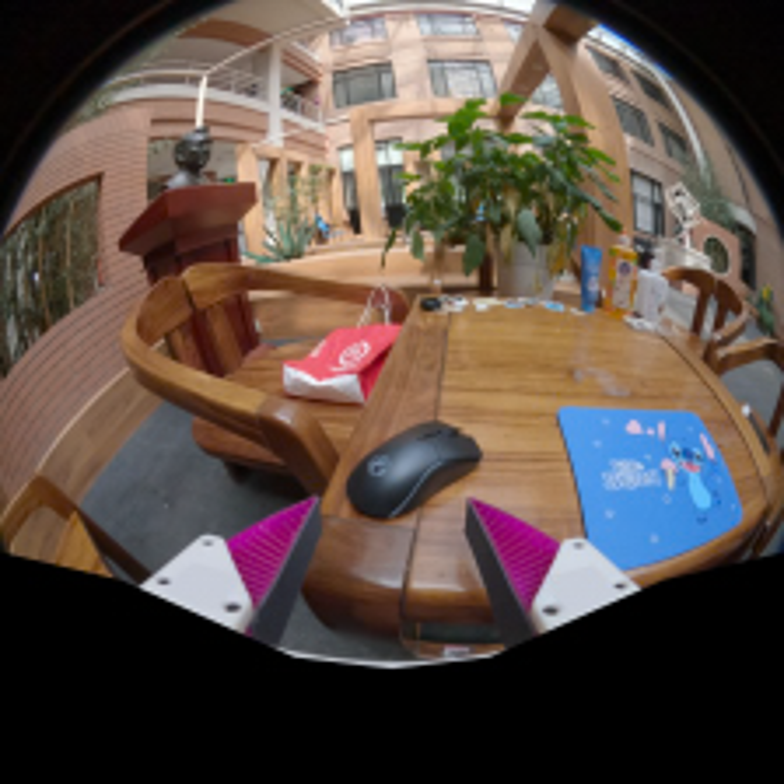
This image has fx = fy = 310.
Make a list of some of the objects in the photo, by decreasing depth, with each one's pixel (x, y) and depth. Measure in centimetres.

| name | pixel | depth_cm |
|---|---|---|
| red wooden pedestal | [180, 229] | 92.0 |
| green potted plant | [519, 201] | 85.0 |
| red and white bag | [344, 365] | 73.0 |
| blue tube | [589, 257] | 54.1 |
| yellow bottle | [621, 271] | 52.0 |
| wooden chair | [246, 418] | 38.9 |
| black computer mouse | [397, 477] | 23.0 |

